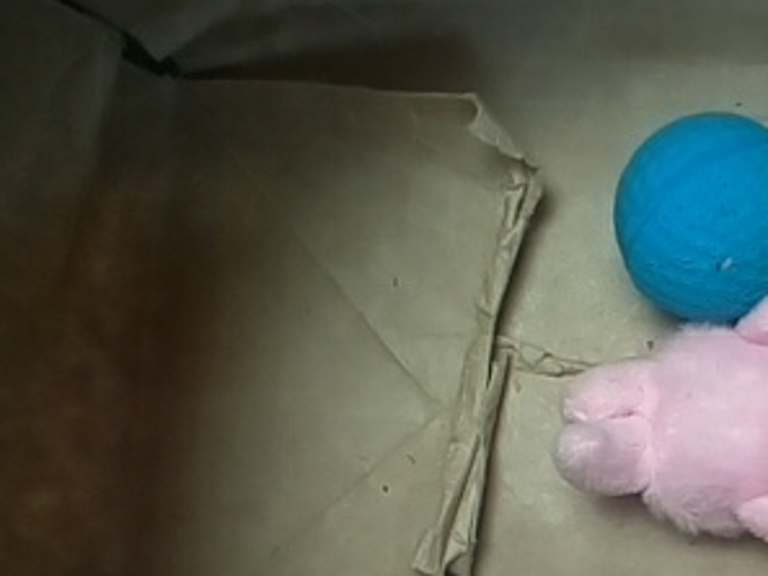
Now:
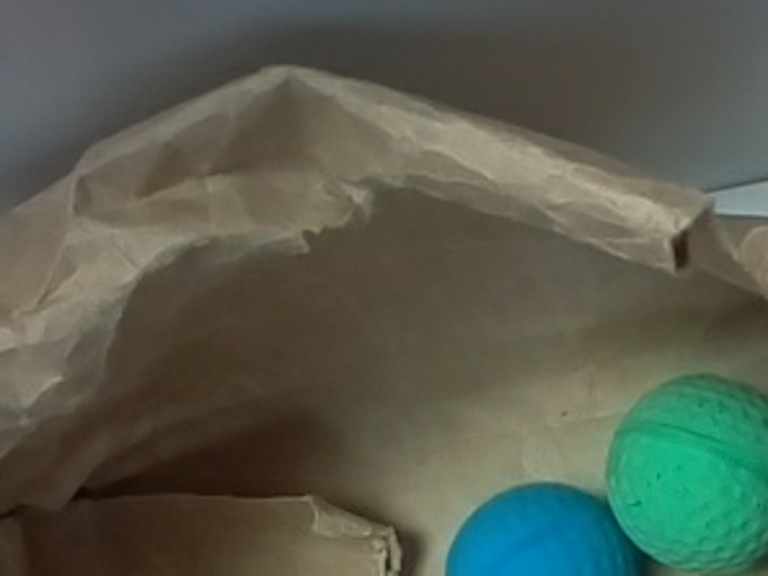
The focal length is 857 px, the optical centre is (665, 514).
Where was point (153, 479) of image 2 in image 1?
[261, 70]
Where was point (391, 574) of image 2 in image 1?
[522, 216]
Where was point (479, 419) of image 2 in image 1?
[647, 86]
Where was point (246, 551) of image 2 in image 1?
[352, 167]
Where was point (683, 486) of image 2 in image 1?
out of view
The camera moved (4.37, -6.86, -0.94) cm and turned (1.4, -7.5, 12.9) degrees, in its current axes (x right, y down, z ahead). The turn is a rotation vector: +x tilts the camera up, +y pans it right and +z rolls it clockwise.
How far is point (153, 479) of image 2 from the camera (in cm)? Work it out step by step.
Match in image 1: (261, 70)
Lens distortion: too large to triangulate
Depth by eye ~ 21.5 cm
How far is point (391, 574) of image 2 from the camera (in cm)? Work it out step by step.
Match in image 1: (522, 216)
Lens distortion: small
With the camera's turn undone = (522, 216) rotated by (-1.4, 7.5, -12.9) degrees = (576, 270)
Disparity in y = 270 - 574 = -304 px
Pixels from centre = 270 - 514 = -244 px
Depth = (focal length * move down - pixels from centre * move ahead) / disparity = (857 * (-6.86) - (-244) * (-0.94)) / (-304) = (-5879.02 - 229.36) / (-304) = -6108.38 / (-304) = 20.1 cm
